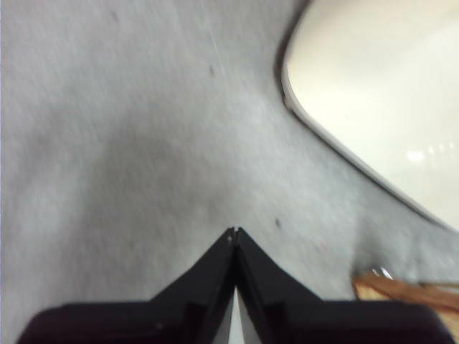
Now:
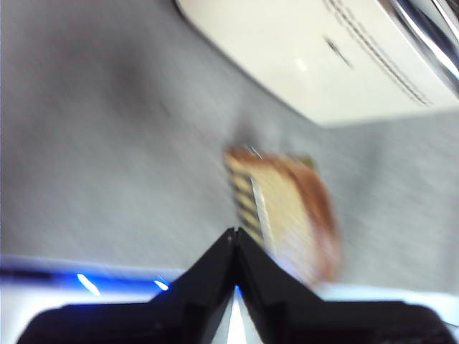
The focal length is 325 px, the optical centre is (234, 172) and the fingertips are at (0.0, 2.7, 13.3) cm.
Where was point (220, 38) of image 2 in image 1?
[334, 130]
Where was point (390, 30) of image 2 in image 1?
out of view
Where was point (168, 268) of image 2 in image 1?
out of view
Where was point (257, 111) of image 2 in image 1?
[381, 219]
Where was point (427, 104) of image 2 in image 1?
out of view
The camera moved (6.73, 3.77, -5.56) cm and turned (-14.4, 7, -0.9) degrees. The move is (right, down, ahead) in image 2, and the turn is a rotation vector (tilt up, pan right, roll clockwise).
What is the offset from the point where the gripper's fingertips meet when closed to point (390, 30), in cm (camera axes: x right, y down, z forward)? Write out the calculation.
Match in image 1: out of view, so can't triangulate
Estimated depth ~ 20.7 cm
Right of the camera = (x - centre x) * depth / focal length = (390 - 234) * 20.7 / 325 = 9.9 cm
Down from the camera = (y - centre y) * depth / focal length = (30 - 172) * 20.7 / 325 = -9.0 cm
From the fingertips = (right, down, depth) - fingertips = (9.9, -9.0, 20.7) - (0.0, 2.7, 13.3) = (9.9, -11.7, 7.4) cm
If I closed now, would that point be between the fingertips? no
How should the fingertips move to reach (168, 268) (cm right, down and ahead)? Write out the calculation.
Match in image 1: out of view, so can't triangulate
Estimated depth ~ 30.8 cm
Right of the camera = (x - centre x) * depth / focal length = (168 - 234) * 30.8 / 325 = -6.3 cm
Down from the camera = (y - centre y) * depth / focal length = (268 - 172) * 30.8 / 325 = 9.1 cm
From the fingertips = (right, down, depth) - fingertips = (-6.3, 9.1, 30.8) - (0.0, 2.7, 13.3) = (-6.3, 6.4, 17.5) cm
If I closed now, would that point be between the fingertips? no
